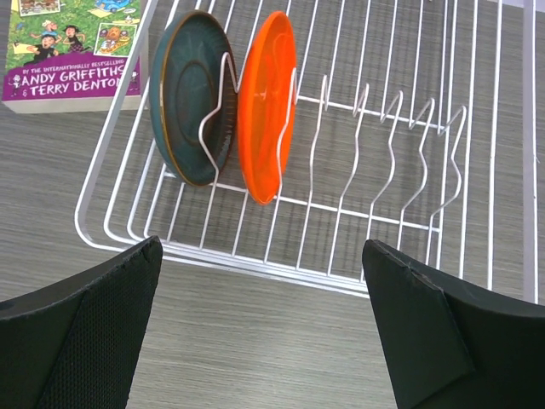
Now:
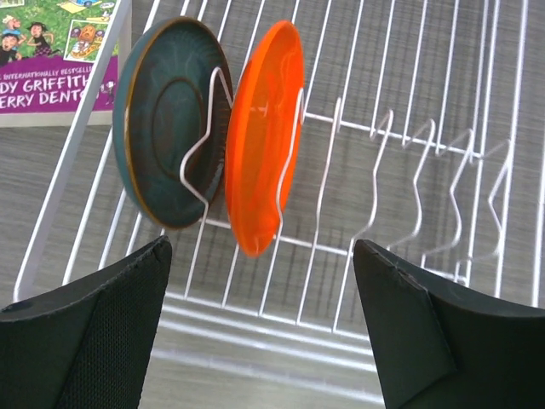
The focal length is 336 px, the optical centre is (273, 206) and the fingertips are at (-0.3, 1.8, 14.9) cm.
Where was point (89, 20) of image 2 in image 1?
[115, 22]
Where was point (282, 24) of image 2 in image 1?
[276, 14]
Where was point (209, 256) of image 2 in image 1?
[219, 218]
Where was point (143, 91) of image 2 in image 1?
[169, 70]
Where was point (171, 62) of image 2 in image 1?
[187, 49]
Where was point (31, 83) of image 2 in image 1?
[67, 74]
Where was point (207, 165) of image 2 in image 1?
[217, 136]
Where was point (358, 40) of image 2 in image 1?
[341, 38]
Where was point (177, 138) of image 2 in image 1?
[193, 112]
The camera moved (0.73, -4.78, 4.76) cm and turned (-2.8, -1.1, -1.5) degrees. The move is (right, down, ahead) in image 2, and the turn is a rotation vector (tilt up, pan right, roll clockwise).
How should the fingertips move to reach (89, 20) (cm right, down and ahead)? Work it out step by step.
Same point in image 1: (115, 22)
Lens distortion: small
Without the rotation = (115, 22) rotated by (2.8, 1.1, 1.5) degrees = (124, -2)
Parallax in x = 124 - 89 = 35 px
Pixels from centre = 124 - 273 = -149 px
Depth = (focal length * move right - pixels from centre * move ahead) / parallax = (336 * 0.73 - (-149) * 4.76) / 35 = (245.28 - (-709.24)) / 35 = 954.52 / 35 = 27.3 cm
Right of the camera ~ -15.2 cm
Down from the camera ~ -15.4 cm
From the fingertips = (right, down, depth) - fingertips = (-15.2, -15.4, 27.3) - (-0.3, 1.8, 14.9) = (-14.9, -17.2, 12.4) cm
Is that point where the fingertips would close? no
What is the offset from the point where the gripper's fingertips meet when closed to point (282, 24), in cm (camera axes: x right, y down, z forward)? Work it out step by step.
Same point in image 1: (276, 14)
Lens distortion: small
Without the rotation = (276, 14) rotated by (2.8, 1.1, 1.5) degrees = (288, -8)
Parallax in y = -8 - 24 = -32 px
Pixels from centre = -8 - 206 = -214 px
Depth = (focal length * move down - pixels from centre * move ahead) / parallax = (336 * (-4.78) - (-214) * 4.76) / (-32) = (-1606.08 - (-1018.64)) / (-32) = -587.44 / (-32) = 18.4 cm
Right of the camera = (x - centre x) * depth / focal length = (282 - 273) * 18.4 / 336 = 0.5 cm
Down from the camera = (y - centre y) * depth / focal length = (24 - 206) * 18.4 / 336 = -10.0 cm
From the fingertips = (right, down, depth) - fingertips = (0.5, -10.0, 18.4) - (-0.3, 1.8, 14.9) = (0.8, -11.8, 3.5) cm
Is that point where the fingertips would close? no
